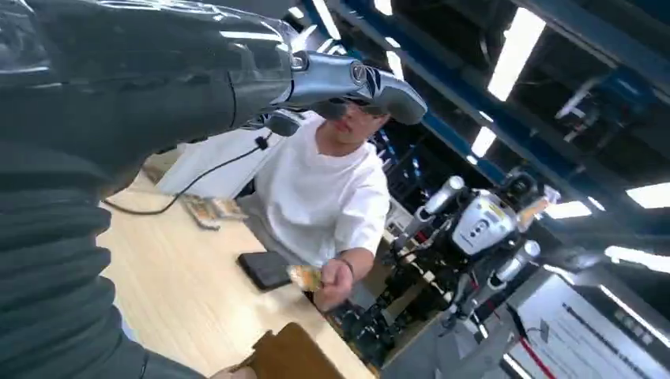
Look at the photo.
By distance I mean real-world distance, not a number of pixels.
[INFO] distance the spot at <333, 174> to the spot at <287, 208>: 6.0 inches
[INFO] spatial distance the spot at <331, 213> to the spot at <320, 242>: 3.6 inches
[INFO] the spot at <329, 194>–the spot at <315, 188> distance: 1.5 inches
